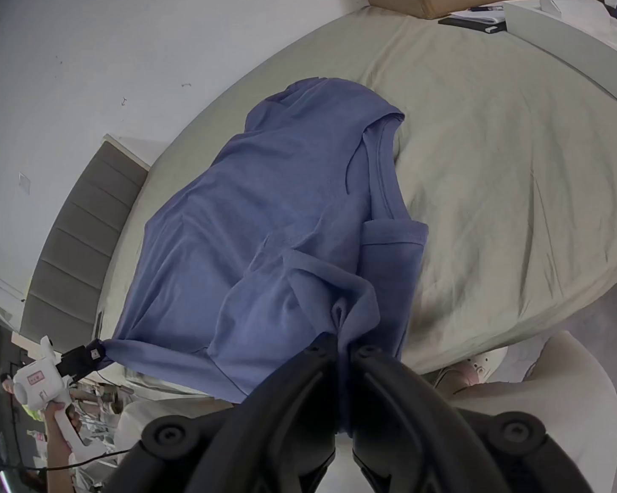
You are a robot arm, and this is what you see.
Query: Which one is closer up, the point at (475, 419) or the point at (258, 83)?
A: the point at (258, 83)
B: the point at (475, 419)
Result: B
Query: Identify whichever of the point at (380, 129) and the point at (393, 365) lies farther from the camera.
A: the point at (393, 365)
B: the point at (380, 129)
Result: B
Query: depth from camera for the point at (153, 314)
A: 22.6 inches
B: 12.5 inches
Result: B
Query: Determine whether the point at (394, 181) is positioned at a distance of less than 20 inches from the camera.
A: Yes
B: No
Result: A
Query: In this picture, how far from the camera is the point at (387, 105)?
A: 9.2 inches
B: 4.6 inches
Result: A
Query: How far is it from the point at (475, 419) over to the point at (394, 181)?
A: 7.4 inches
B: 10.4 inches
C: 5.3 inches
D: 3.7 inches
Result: A
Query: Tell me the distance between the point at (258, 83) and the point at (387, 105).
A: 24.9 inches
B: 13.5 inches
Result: A
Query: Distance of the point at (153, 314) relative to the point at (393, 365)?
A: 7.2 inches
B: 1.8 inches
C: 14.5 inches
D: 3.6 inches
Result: C
